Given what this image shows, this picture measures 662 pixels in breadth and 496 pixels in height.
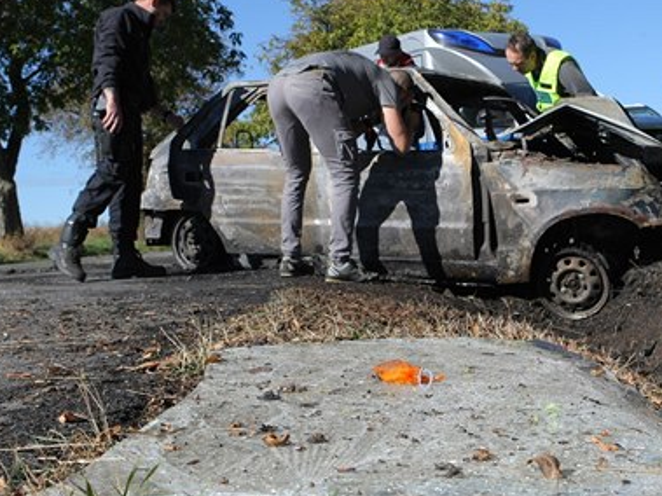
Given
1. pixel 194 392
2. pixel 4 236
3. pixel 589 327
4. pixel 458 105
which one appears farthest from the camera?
pixel 4 236

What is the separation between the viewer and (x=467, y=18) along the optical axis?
3785 centimetres

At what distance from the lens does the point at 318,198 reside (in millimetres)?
7479

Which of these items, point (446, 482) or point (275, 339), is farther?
point (275, 339)

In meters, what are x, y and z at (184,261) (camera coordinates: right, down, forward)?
(-1.19, 0.11, 8.53)

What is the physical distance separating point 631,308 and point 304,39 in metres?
35.0

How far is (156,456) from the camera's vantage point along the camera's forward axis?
9.79ft

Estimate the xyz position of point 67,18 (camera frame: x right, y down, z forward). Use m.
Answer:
(-5.67, -4.96, 22.72)

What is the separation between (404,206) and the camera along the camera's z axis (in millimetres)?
7064

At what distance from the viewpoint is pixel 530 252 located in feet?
21.8

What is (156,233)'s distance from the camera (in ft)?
28.5

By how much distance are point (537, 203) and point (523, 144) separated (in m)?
0.54

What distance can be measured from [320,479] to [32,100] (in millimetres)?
24417

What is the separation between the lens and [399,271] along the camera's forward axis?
717 cm

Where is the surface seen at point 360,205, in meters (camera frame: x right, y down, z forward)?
(0.21, -0.30, 7.24)

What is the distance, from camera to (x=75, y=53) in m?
22.7

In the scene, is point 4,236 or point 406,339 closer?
point 406,339

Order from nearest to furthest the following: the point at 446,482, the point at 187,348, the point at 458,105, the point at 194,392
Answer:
the point at 446,482, the point at 194,392, the point at 187,348, the point at 458,105

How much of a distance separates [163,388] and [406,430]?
1.07 metres

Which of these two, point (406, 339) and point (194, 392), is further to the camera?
point (406, 339)

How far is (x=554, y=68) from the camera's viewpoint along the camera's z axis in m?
7.97

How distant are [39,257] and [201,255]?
1146 centimetres

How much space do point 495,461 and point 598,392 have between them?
1.05 metres
